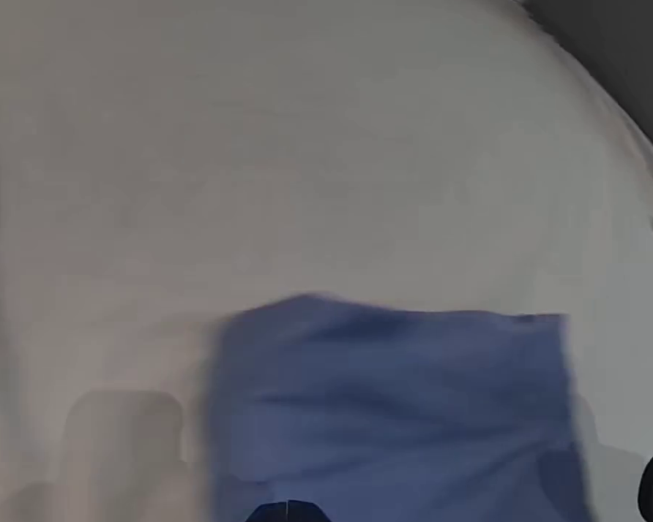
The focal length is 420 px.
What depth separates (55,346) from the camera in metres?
0.16

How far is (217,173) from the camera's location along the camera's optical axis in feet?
0.84

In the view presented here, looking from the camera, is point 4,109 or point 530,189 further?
point 530,189

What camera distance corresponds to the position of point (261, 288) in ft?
0.72

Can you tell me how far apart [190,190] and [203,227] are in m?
0.03

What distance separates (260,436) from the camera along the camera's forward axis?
0.17 metres

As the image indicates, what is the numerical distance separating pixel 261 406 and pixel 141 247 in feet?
0.35

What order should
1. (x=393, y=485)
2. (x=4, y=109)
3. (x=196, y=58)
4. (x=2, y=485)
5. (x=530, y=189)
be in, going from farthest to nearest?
(x=530, y=189), (x=196, y=58), (x=4, y=109), (x=393, y=485), (x=2, y=485)

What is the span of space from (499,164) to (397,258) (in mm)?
205

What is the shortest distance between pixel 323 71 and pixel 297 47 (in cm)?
4.4

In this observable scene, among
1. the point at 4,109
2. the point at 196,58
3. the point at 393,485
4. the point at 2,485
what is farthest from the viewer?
the point at 196,58

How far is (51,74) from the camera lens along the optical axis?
0.26m

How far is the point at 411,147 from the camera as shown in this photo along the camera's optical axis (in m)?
0.35

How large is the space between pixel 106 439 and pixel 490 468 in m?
0.20

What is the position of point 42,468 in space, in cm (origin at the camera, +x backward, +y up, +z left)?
(-13.5, -8.7, 12.2)

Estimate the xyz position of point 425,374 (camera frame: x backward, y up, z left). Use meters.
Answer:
(-0.222, -0.062, -0.056)

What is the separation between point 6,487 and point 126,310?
10.3 cm

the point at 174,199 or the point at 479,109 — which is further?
the point at 479,109

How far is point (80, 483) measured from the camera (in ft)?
0.45

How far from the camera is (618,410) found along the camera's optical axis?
0.28m

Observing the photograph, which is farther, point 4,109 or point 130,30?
point 130,30

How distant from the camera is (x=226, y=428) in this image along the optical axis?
6.80 inches

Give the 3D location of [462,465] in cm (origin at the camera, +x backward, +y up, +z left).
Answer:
(-20.3, -10.9, -7.8)
